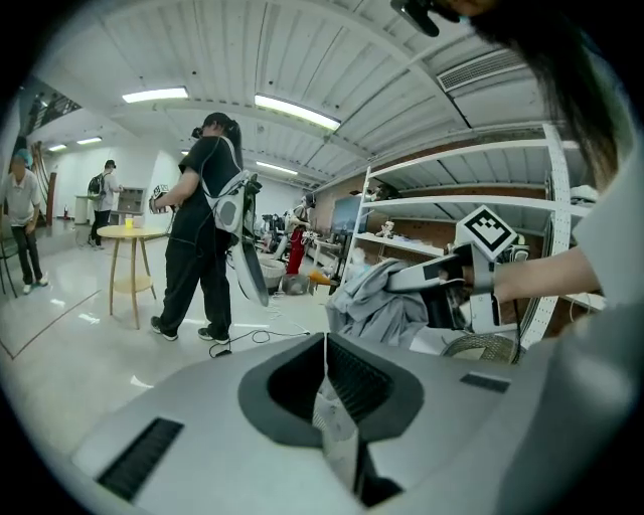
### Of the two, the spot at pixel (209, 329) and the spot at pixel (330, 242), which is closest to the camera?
spot at pixel (209, 329)

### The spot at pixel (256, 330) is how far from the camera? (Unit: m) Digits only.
1.21

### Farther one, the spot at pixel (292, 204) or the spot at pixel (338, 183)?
spot at pixel (292, 204)

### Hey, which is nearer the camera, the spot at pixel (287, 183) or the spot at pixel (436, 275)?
spot at pixel (436, 275)

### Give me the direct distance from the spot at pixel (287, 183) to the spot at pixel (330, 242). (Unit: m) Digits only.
3.42

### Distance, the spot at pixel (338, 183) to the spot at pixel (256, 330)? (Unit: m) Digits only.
4.34

